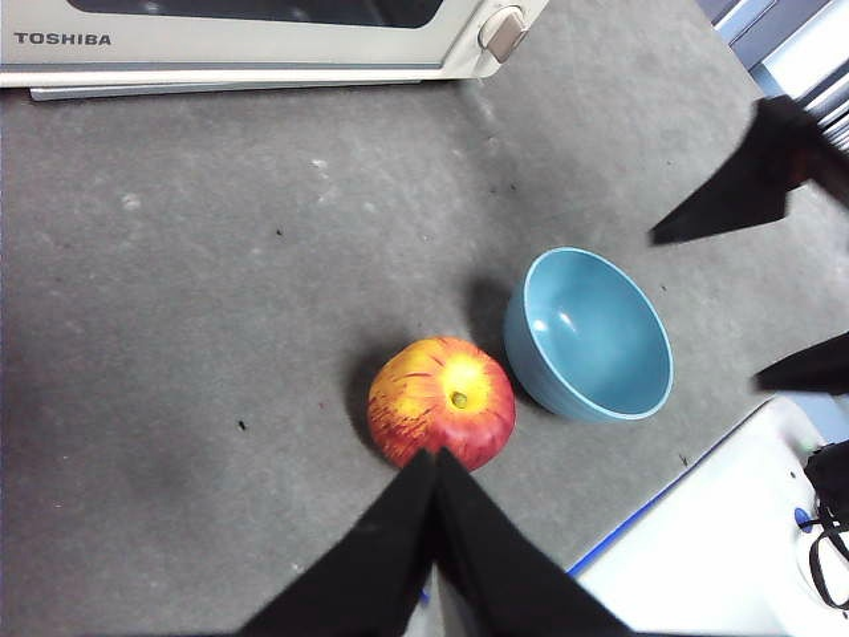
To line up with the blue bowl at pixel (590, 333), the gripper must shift right.
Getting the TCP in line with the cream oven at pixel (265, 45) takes 102 millimeters left and 98 millimeters up.
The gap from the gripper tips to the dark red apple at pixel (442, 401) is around 179 millimeters.
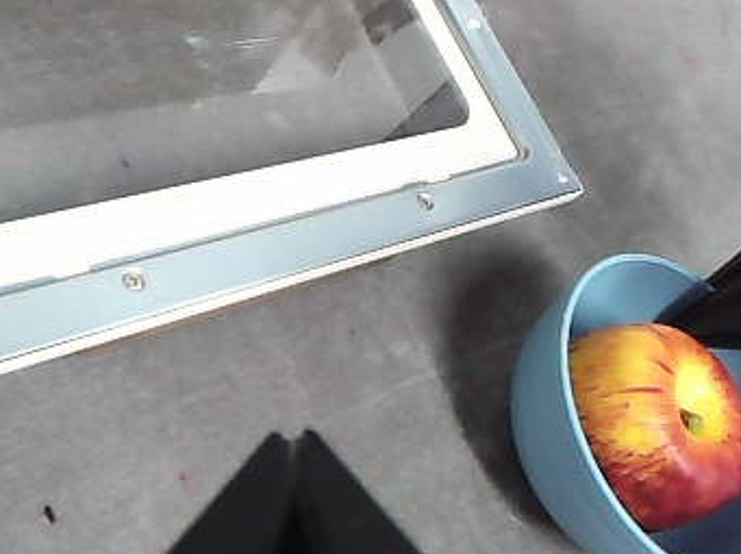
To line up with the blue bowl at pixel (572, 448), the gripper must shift right.
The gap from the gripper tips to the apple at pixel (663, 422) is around 263 millimeters.
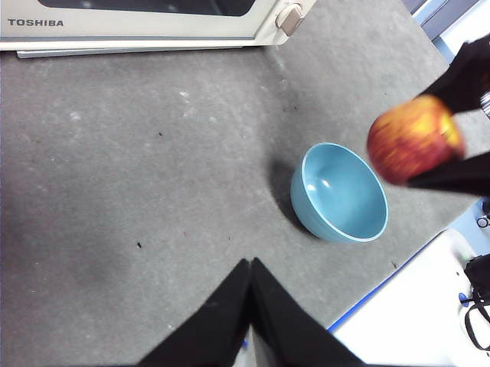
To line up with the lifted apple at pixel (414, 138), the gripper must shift right.
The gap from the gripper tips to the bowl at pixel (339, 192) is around 345 millimeters.
